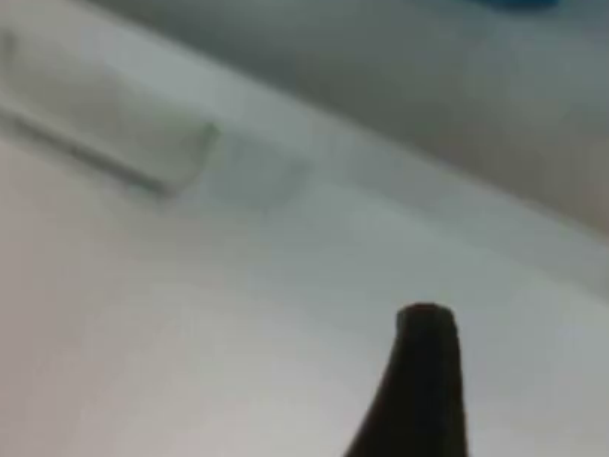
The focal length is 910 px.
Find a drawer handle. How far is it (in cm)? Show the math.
Position in the image: (24, 90)
Opposite edges: (64, 157), (100, 64)
Size in pixels = sqrt((100 - 64)**2 + (157 - 64)**2) = 100 px
Physical size ~ 2.8 cm
Distance from the camera = focal length * physical size / size in pixels = 910 * 2.8 / 100 = 25.5 cm
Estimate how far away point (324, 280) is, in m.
0.255
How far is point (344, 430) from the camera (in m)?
0.251
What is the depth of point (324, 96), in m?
0.259
